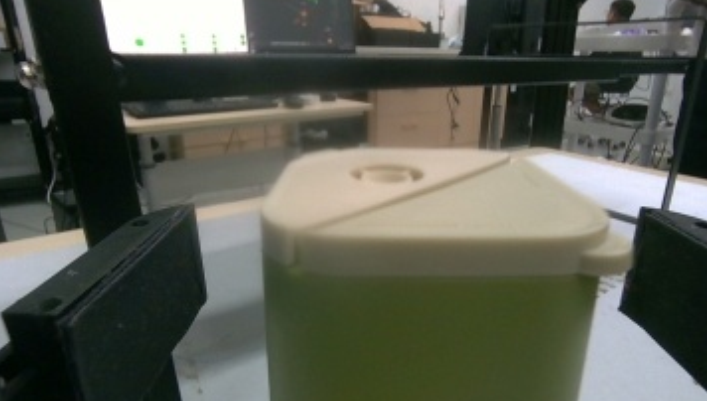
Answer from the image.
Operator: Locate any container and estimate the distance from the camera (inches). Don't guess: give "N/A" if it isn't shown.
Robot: (433, 288), 2.6 inches
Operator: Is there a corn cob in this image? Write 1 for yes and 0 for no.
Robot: 0
